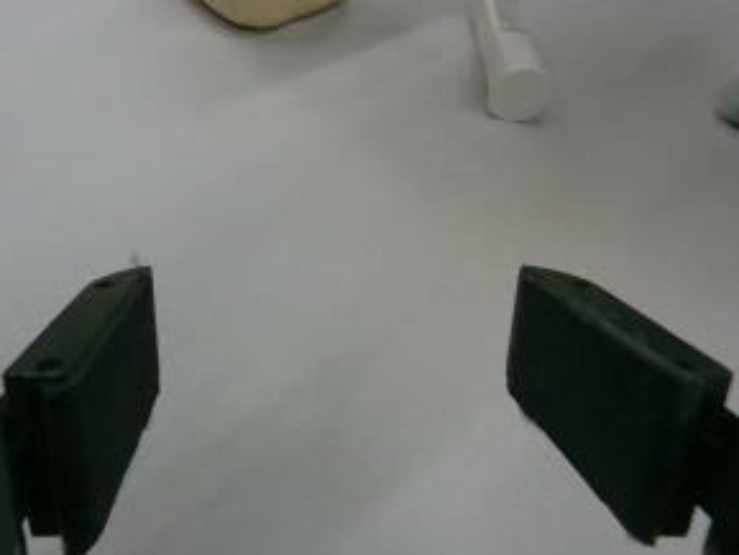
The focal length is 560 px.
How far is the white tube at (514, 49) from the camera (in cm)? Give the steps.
Physical size ≈ 2.2 cm
Endpoints: (482, 55), (532, 46)
Size in pixels = sqrt((532 - 482)^2 + (55 - 46)^2) = 51 px
Distance = focal length * physical size / size in pixels = 560 * 2.2 / 51 = 24.2 cm
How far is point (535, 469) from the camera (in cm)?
15.8
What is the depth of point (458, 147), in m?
0.24
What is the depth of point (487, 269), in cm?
20.0
